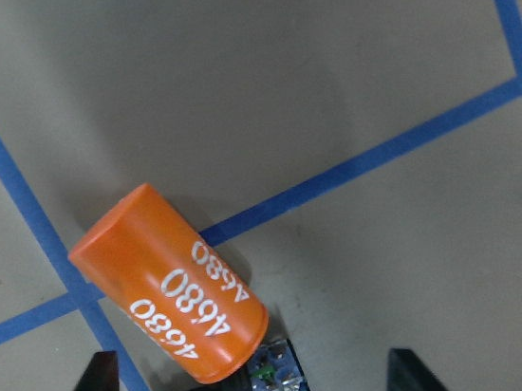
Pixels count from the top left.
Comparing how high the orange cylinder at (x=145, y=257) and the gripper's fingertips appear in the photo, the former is higher.
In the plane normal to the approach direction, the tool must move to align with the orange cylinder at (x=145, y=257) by 4 cm left and 3 cm up.
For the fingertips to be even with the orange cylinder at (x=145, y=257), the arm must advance 1 cm.
